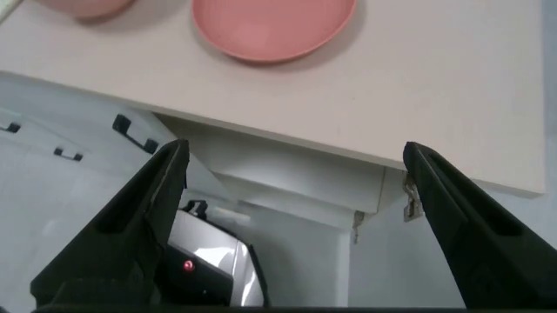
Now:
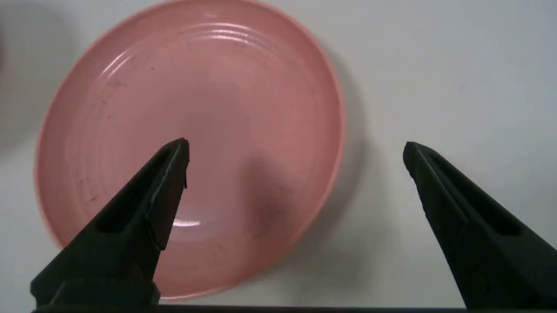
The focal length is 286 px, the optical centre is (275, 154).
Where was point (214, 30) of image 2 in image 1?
out of view
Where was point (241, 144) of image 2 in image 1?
[295, 18]
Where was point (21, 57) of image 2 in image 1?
out of view
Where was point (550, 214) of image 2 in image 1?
[455, 45]
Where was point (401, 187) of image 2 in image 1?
[382, 35]
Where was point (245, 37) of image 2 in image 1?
out of view
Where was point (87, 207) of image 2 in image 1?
[207, 45]
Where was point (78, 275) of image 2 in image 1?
on the gripper
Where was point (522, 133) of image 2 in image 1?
[444, 12]
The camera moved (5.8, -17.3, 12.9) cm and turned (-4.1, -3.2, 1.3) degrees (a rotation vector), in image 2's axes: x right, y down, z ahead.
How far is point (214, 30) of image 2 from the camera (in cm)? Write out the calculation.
Match in image 1: out of view, so can't triangulate
Depth: about 21.1 cm
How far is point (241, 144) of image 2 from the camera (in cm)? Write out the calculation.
Match in image 1: (295, 18)
Lens distortion: small
Corrected for the turn = (295, 18) rotated by (4.1, 3.2, -1.3) degrees = (309, -9)
Disparity in y = -9 - 144 = -153 px
Pixels from centre = -9 - 154 = -163 px
Depth = (focal length * move down - pixels from centre * move ahead) / disparity = (286 * (-17.3) - (-163) * 12.9) / (-153) = (-4947.8 - (-2102.7)) / (-153) = -2845.1 / (-153) = 18.6 cm
